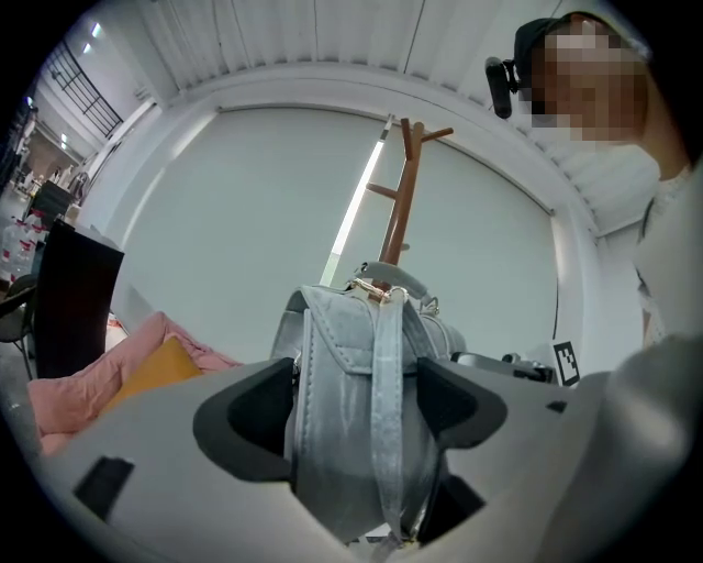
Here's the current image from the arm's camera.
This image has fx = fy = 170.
Query: Guess how far the surface at <246, 327> is from the lens. (in cm) Round it.
Result: 63 centimeters
Query: Does the rack at pixel <400, 199> fall at a range of less than 56 centimeters from the camera? (Y/N)
Result: Y
Query: Depth reading at the backpack at pixel <363, 417>? (in cm) Round it.
Result: 8 centimeters
Query: From where the camera stands, is the surface at <486, 323> or the surface at <359, 414> closer?
Result: the surface at <359, 414>
Query: What is the depth value of the surface at <352, 431>? (in cm) Round it.
Result: 8 centimeters
Query: I'd like the distance from the camera to the surface at <254, 394>. (in cm) Round it.
Result: 6 centimeters
Query: How far from the rack at pixel <400, 199> is the surface at <486, 323>? (in cm) Round it.
Result: 83 centimeters
